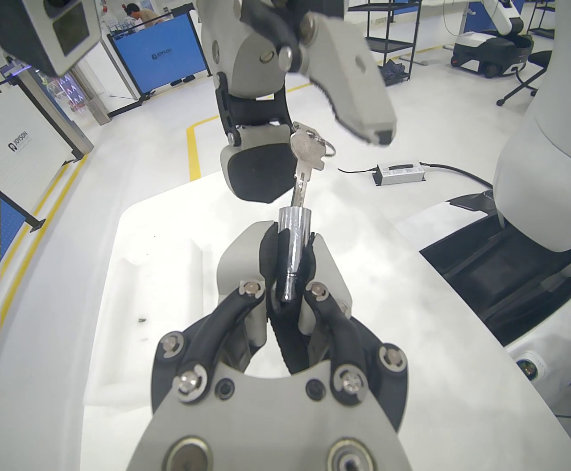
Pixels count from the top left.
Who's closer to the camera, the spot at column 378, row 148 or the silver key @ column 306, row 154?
the silver key @ column 306, row 154
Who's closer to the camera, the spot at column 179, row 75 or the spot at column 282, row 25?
the spot at column 282, row 25
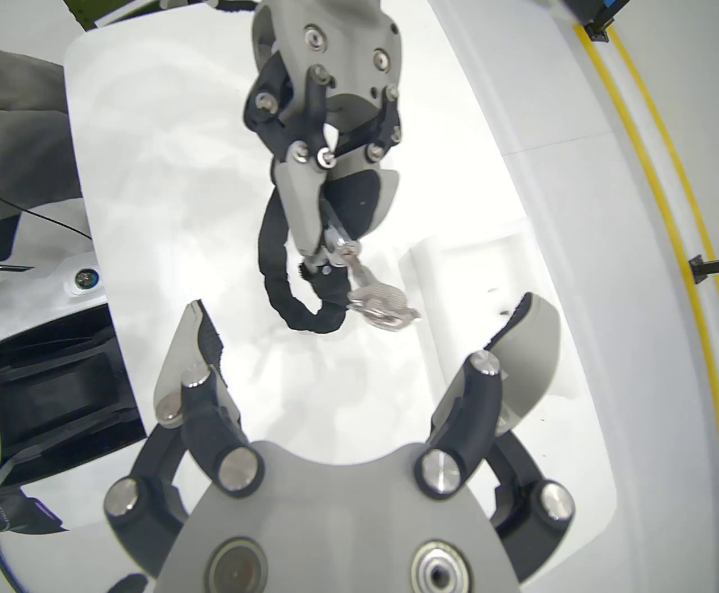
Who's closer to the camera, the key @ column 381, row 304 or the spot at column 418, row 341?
the key @ column 381, row 304
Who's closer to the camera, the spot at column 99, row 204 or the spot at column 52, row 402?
the spot at column 99, row 204
